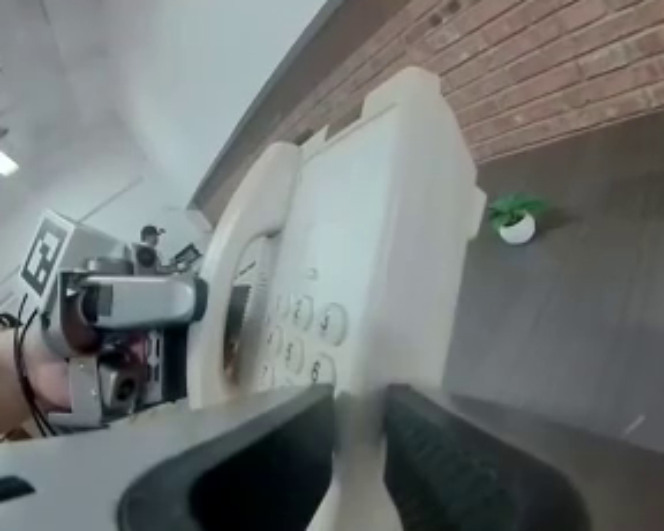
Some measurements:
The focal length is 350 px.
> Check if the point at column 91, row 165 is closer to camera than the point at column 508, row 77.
No.
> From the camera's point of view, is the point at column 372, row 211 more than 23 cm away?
No.
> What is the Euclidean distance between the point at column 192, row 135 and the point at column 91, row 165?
Approximately 240.2 cm.
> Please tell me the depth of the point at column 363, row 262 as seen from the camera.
Approximately 12.6 cm.
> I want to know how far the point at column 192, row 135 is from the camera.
Approximately 245.2 cm.
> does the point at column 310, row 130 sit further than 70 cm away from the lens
Yes.
